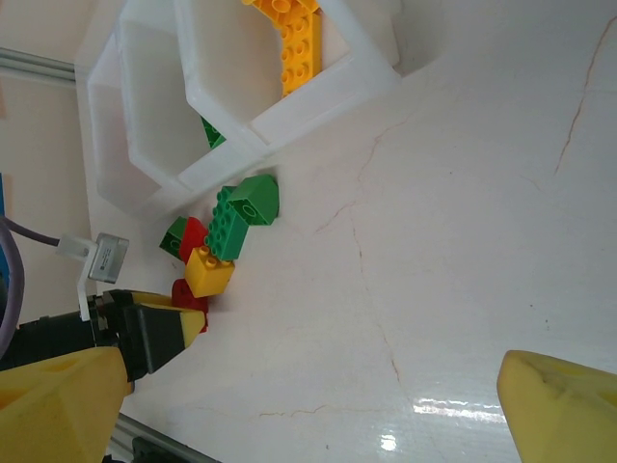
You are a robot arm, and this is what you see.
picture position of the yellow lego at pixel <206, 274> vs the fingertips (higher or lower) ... higher
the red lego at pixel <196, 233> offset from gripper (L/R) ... left by 11 centimeters
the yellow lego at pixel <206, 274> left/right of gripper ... left
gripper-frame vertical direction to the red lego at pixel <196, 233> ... down
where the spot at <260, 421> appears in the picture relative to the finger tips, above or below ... below
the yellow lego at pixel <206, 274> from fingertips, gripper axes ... left by 10 centimeters, then down by 12 centimeters, then forward by 23 centimeters
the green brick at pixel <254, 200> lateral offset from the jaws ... left by 4 centimeters
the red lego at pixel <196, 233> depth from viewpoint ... 38 centimeters
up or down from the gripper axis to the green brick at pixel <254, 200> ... down
